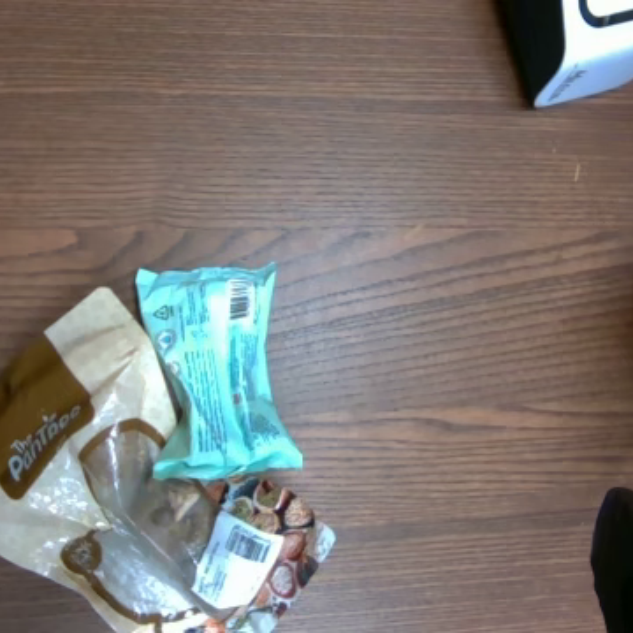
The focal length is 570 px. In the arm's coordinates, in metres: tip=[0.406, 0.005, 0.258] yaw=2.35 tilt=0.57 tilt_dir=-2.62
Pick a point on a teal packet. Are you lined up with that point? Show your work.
Teal packet: at (204, 306)
Spot straight below the gripper: (216, 417)
Offset right in the image ≈ -0.008 m
Offset up in the image ≈ 0.063 m
Image right, in the arm's axes = (cos(yaw), sin(yaw)) = (cos(2.35), sin(2.35)) = (-0.703, 0.711)
Image up, in the arm's axes = (-sin(yaw), cos(yaw)) = (-0.711, -0.703)
Move = offset right × image right + offset up × image up = -0.008 × (-0.703, 0.711) + 0.063 × (-0.711, -0.703) = (-0.039, -0.050) m
Target = tip + move = (0.406, 0.005) + (-0.039, -0.050) = (0.367, -0.045) m
Length of the move = √((-0.039)² + (-0.050)²) = 0.063 m
Lined up (within 0.02 m)? 0.063 ≥ 0.02, so no
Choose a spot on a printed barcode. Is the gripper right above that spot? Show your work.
Printed barcode: at (248, 547)
Spot straight below the gripper: (216, 417)
Offset right in the image ≈ 0.018 m
Offset up in the image ≈ -0.070 m
Image right, in the arm's axes = (cos(yaw), sin(yaw)) = (cos(2.35), sin(2.35)) = (-0.703, 0.711)
Image up, in the arm's axes = (-sin(yaw), cos(yaw)) = (-0.711, -0.703)
Move = offset right × image right + offset up × image up = 0.018 × (-0.703, 0.711) + (-0.070) × (-0.711, -0.703) = (0.037, 0.062) m
Target = tip + move = (0.406, 0.005) + (0.037, 0.062) = (0.443, 0.067) m
Length of the move = √(0.037² + 0.062²) = 0.072 m
Lined up (within 0.02 m)? 0.072 ≥ 0.02, so no
